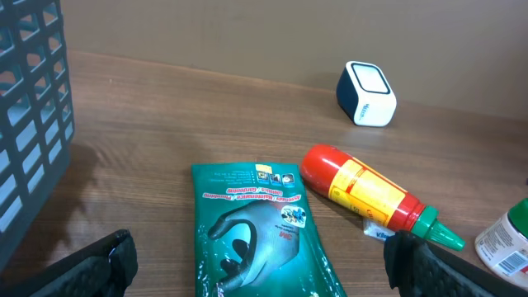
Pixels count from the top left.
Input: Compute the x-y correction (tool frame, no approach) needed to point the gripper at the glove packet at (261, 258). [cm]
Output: 0.4 cm left; 12.4 cm down
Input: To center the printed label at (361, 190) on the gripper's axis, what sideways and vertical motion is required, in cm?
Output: 10.7 cm right; 10.0 cm down
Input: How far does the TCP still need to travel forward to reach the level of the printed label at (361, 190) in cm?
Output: 17.6 cm
